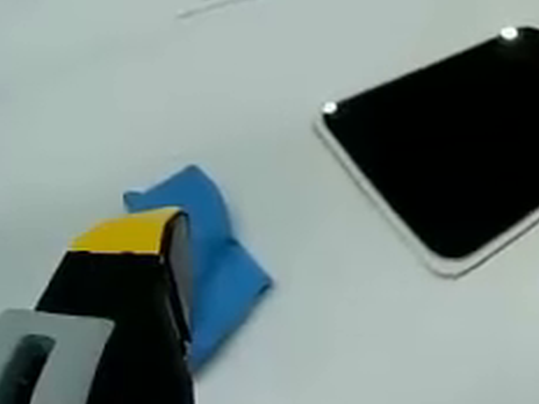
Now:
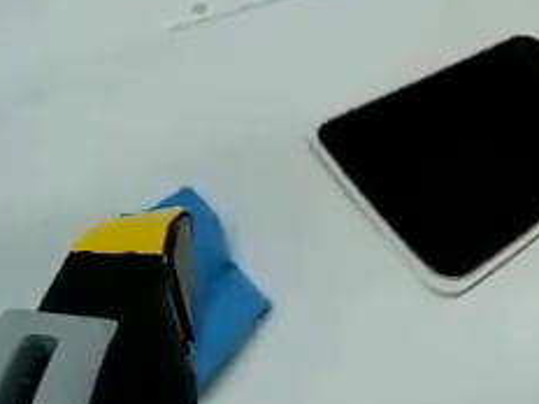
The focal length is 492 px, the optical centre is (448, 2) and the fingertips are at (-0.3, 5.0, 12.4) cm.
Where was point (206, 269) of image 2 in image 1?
[208, 249]
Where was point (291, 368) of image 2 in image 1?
[292, 345]
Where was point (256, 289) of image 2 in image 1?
[259, 266]
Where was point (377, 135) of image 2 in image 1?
[383, 121]
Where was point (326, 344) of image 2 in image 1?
[327, 323]
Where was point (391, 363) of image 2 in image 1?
[391, 344]
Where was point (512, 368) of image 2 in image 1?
[510, 353]
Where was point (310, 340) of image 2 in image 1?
[311, 320]
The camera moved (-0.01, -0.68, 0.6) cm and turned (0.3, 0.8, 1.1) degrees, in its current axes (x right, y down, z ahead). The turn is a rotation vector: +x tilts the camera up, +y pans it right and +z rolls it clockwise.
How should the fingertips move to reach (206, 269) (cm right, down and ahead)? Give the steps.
Same point in image 1: (208, 249)
Lens distortion: too large to triangulate
Depth ≈ 22.3 cm
Right of the camera ≈ -13.6 cm
Down from the camera ≈ 15.1 cm
From the fingertips = (right, down, depth) - fingertips = (-13.6, 15.1, 22.3) - (-0.3, 5.0, 12.4) = (-13.3, 10.1, 9.9) cm
Would the fingertips close on that exact spot? no
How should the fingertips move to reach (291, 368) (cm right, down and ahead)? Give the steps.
Same point in image 1: (292, 345)
Lens distortion: too large to triangulate
Depth ≈ 19.2 cm
Right of the camera ≈ -8.1 cm
Down from the camera ≈ 18.9 cm
From the fingertips = (right, down, depth) - fingertips = (-8.1, 18.9, 19.2) - (-0.3, 5.0, 12.4) = (-7.8, 13.9, 6.8) cm
Would the fingertips close on that exact spot? no
